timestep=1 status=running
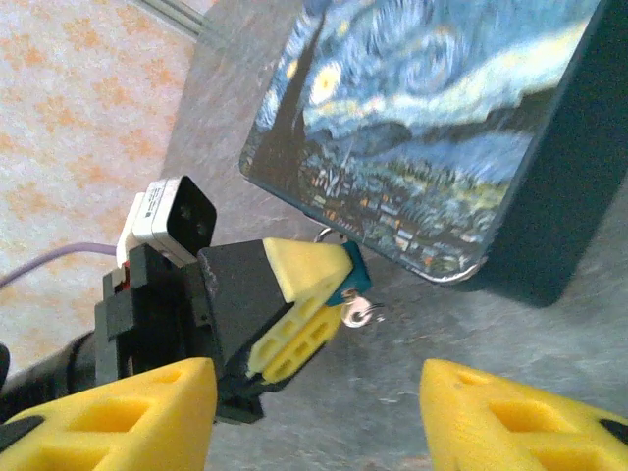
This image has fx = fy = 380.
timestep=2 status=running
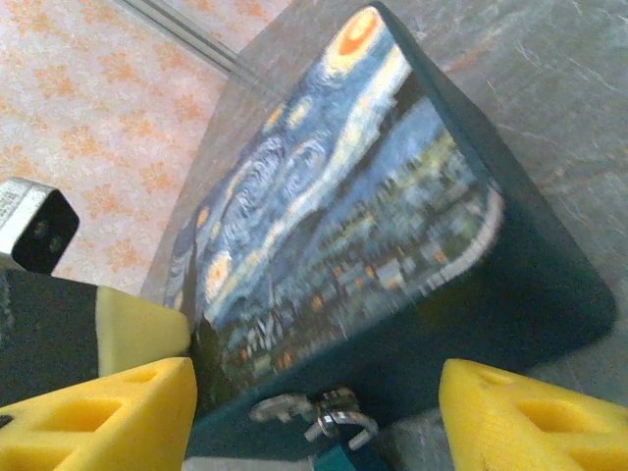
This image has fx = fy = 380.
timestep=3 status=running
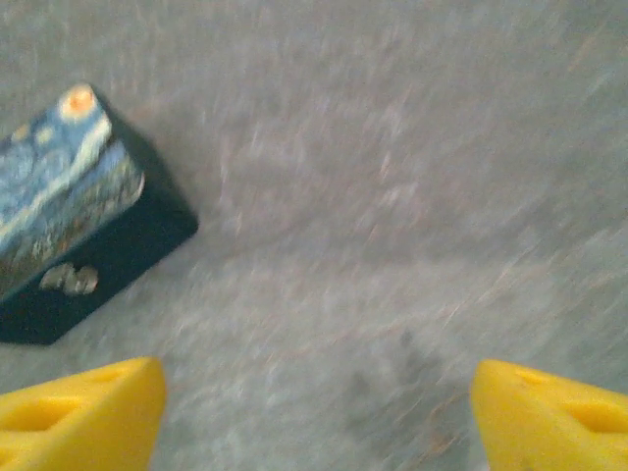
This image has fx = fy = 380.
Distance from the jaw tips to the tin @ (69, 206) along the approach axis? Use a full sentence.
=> The tin @ (69, 206) lies ahead of the gripper tips, along the gripper axis, by 16.9 centimetres.
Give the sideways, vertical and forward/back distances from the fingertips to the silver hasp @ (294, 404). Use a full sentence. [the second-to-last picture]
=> The fingertips will meet the silver hasp @ (294, 404) after a gripper-frame move of 0.7 centimetres to the left, 2.3 centimetres down and 1.1 centimetres forward.
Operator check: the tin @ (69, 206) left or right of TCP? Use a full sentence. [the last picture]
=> With the gripper as reference, the tin @ (69, 206) sits to the left.
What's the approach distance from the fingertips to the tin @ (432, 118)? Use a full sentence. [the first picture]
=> Counting only the direction the gripper points, the tin @ (432, 118) is ahead of the jaw tips by 6.8 centimetres.
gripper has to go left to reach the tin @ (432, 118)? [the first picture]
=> No.
